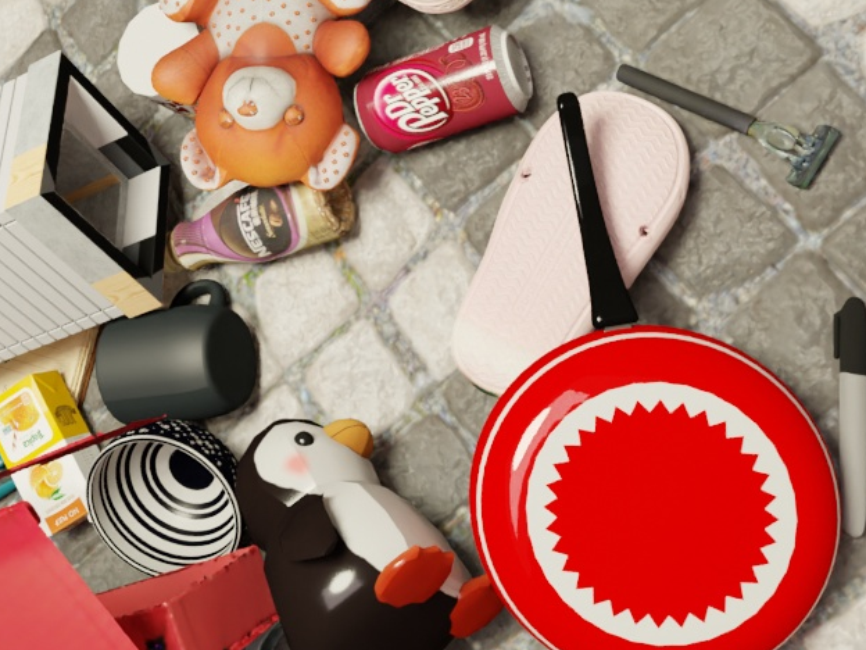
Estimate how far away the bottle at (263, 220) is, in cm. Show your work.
Endpoints: (170, 233), (357, 214)
Physical size ≈ 14.2 cm
Size in the image = sqrt((357 - 170)^2 + (233 - 214)^2) = 188 px
Focal length ≈ 1270 px
Depth = focal length * physical size / size in the image = 1270 * 14.2 / 188 = 95.9 cm
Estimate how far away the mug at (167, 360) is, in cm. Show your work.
Endpoints: (96, 353), (259, 353)
Physical size ≈ 12.3 cm
Size in the image = 259 - 96 = 163 px
Depth = focal length * physical size / size in the image = 1270 * 12.3 / 163 = 95.8 cm
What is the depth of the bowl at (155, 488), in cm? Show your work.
Endpoints: (164, 419), (164, 573)
Physical size ≈ 11.3 cm
Size in the image = 573 - 419 = 154 px
Depth = focal length * physical size / size in the image = 1270 * 11.3 / 154 = 93.2 cm
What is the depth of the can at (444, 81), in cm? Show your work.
Endpoints: (358, 120), (529, 63)
Physical size ≈ 12.7 cm
Size in the image = sqrt((529 - 358)^2 + (120 - 63)^2) = 180 px
Depth = focal length * physical size / size in the image = 1270 * 12.7 / 180 = 89.6 cm
